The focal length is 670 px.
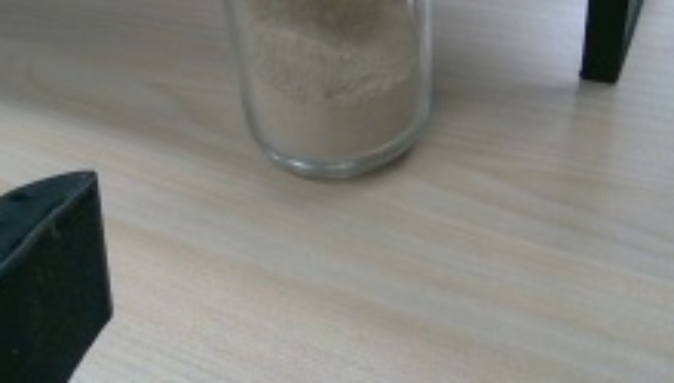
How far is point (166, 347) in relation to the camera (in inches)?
6.79

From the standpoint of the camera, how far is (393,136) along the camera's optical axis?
0.690 ft

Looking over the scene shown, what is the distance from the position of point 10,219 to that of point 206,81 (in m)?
0.206

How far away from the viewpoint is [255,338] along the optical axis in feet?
0.566

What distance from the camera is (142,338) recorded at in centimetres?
17.5

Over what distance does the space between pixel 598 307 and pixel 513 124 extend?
8.4cm

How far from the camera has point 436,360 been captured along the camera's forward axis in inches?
6.43

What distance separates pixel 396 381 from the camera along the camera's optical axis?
16.0 centimetres

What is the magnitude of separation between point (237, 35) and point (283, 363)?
9.4 centimetres

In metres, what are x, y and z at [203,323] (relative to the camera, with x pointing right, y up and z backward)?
(-0.035, -0.035, -0.178)

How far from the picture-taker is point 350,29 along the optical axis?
181 millimetres

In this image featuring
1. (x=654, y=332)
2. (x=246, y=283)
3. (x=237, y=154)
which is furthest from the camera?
(x=237, y=154)

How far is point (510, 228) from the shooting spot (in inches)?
7.69

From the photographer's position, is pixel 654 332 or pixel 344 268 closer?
pixel 654 332

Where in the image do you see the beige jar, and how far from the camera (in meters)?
[335, 47], 0.184 meters

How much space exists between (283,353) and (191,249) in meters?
0.049

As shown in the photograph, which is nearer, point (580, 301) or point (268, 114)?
point (580, 301)

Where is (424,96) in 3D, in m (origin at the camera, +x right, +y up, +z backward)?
(0.028, 0.031, -0.213)
